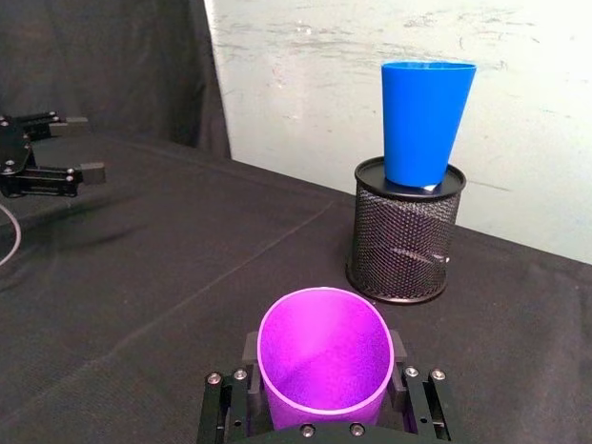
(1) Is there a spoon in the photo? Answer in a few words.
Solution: No, there isn't.
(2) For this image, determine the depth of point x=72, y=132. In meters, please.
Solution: 0.375
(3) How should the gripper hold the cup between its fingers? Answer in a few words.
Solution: Gently, without squeezing too hard.
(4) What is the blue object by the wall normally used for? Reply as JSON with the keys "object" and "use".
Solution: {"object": "cup", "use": "holding drinks"}
